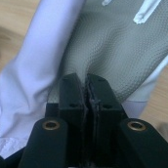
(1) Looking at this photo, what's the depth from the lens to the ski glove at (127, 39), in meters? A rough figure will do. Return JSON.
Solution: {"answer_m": 0.13}
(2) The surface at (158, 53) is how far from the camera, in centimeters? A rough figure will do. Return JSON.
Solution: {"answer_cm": 12}
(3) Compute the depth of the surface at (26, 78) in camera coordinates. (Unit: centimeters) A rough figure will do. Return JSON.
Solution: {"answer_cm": 12}
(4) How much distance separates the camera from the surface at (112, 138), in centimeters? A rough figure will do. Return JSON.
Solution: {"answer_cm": 8}
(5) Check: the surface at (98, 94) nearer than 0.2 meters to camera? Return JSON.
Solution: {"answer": true}
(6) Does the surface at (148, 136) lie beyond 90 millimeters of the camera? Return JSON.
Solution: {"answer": false}
